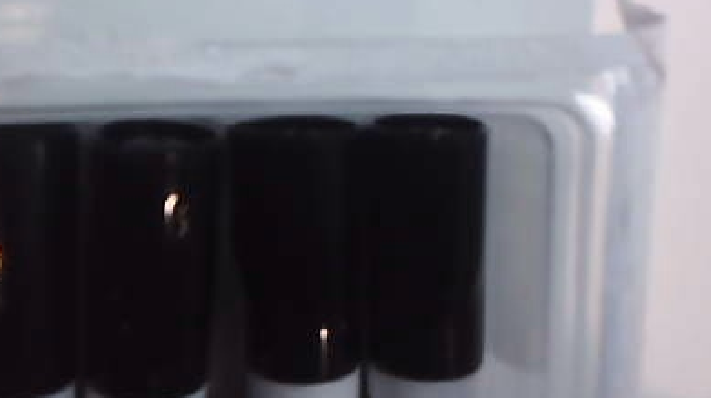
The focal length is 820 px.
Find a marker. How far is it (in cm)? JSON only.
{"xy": [286, 162], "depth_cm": 10.0}
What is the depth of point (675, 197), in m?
0.120
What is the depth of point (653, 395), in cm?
12.6
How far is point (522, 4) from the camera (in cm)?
11.5
